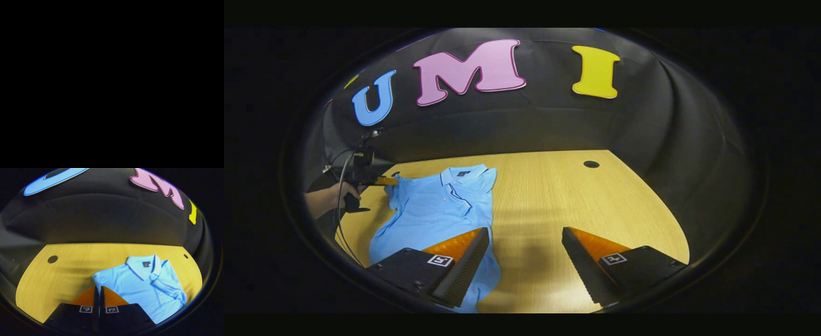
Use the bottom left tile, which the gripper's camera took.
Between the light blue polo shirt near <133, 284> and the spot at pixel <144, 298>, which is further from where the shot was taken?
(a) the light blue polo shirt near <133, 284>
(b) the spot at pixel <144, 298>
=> a
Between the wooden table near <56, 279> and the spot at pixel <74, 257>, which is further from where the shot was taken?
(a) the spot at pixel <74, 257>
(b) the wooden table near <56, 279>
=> a
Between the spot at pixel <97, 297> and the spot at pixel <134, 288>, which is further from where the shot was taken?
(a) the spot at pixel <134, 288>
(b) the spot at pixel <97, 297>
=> a
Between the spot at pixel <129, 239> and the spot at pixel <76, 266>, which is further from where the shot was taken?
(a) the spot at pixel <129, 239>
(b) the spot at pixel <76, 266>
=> a
